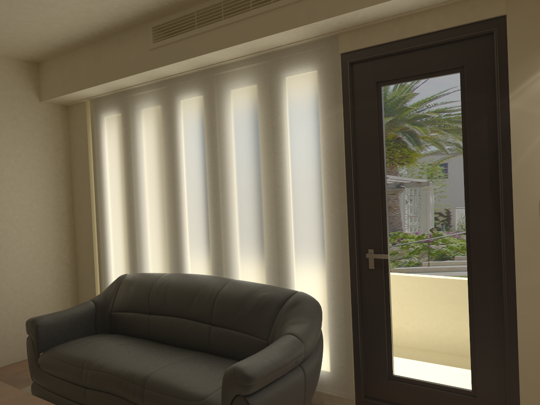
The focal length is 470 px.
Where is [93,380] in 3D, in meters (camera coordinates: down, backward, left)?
(1.20, -3.16, 1.19)

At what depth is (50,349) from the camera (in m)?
3.59

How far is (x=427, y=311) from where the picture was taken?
294cm

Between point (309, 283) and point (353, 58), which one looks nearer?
point (353, 58)

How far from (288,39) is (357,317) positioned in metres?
1.96

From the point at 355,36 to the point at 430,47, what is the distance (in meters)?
0.50

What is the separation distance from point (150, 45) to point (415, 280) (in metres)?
2.74

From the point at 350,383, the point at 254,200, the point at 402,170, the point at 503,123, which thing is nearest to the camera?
the point at 503,123

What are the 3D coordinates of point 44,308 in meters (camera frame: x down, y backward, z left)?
(1.10, -4.84, 2.33)

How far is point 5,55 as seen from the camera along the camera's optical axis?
4529 millimetres

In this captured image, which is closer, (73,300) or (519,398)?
(519,398)

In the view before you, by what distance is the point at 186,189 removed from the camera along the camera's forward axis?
4.04 meters

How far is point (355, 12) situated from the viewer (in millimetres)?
2785

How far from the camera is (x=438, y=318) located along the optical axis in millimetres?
2904

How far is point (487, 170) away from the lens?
8.78 feet

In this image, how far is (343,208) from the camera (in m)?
3.17

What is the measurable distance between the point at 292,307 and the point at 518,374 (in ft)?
4.41

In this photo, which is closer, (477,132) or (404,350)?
(477,132)

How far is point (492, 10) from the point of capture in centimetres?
259

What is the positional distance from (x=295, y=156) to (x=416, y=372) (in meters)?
1.65

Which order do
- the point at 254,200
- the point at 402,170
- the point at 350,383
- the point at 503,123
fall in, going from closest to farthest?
the point at 503,123 < the point at 402,170 < the point at 350,383 < the point at 254,200

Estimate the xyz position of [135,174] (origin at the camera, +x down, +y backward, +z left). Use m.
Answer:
(-0.27, -4.44, 1.27)

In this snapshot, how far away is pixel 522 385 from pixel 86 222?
4.19 meters
